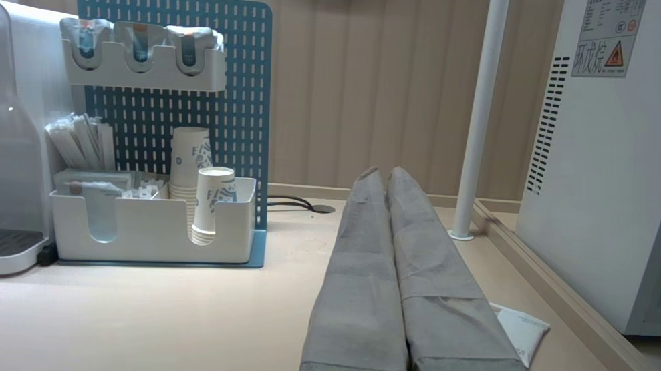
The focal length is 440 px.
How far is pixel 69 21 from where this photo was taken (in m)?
0.611

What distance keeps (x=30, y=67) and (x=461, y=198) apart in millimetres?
719

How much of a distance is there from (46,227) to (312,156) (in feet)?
1.812

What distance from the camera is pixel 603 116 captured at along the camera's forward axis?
23.55 inches

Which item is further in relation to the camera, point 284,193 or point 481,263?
point 284,193

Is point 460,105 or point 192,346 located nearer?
point 192,346

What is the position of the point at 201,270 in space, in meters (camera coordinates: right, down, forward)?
(-0.190, 0.127, 0.652)

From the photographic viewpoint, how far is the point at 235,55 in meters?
0.723

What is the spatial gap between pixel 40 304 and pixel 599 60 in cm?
81.1

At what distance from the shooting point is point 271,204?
0.934 meters

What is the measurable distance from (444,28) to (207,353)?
0.812 meters

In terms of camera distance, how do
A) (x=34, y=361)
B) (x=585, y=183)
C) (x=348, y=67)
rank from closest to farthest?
(x=34, y=361)
(x=585, y=183)
(x=348, y=67)

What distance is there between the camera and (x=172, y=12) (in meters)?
0.699

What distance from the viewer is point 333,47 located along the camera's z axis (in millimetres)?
965

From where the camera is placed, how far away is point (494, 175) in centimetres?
104.7

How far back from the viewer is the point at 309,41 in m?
0.961

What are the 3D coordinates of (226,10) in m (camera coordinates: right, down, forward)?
(-0.161, -0.274, 0.704)
